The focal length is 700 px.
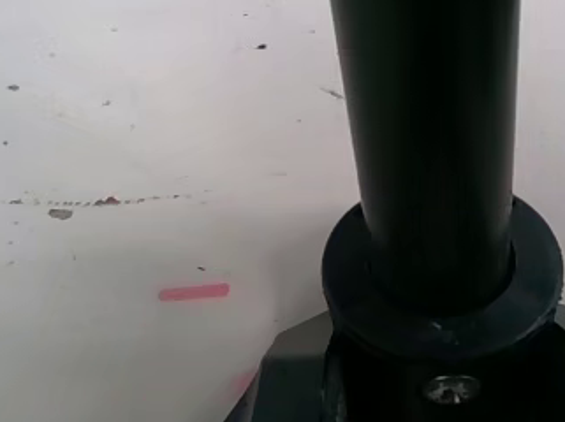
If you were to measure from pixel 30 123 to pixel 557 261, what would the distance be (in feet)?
0.350

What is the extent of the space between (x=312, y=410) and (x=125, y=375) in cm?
4.4

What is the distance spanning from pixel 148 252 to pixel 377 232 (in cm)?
5.5

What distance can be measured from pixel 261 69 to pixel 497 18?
0.307 feet

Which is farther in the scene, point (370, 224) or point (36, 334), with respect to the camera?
point (36, 334)

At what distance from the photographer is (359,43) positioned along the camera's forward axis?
60mm

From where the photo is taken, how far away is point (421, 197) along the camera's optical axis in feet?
0.219

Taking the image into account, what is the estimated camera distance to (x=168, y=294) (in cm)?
11.3

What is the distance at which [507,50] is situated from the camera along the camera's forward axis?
0.059m

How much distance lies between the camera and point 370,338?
0.075 m

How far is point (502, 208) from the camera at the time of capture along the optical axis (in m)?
0.071

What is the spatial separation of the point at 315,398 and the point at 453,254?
0.068 feet

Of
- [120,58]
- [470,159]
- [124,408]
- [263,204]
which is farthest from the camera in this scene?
[120,58]

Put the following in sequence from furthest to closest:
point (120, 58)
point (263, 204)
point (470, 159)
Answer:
point (120, 58) → point (263, 204) → point (470, 159)

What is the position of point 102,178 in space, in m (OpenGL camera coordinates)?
(-0.033, 0.006, -0.132)

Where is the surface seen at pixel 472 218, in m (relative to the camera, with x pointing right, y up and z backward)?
(0.019, -0.001, -0.068)

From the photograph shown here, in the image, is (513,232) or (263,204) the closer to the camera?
(513,232)

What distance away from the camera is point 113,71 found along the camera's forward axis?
15.1cm

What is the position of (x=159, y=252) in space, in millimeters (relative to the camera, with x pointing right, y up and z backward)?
(-20, -7, -119)

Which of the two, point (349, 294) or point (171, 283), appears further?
point (171, 283)

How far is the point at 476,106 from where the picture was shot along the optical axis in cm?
6.0

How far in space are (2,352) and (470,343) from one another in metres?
0.074

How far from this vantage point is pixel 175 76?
148 millimetres
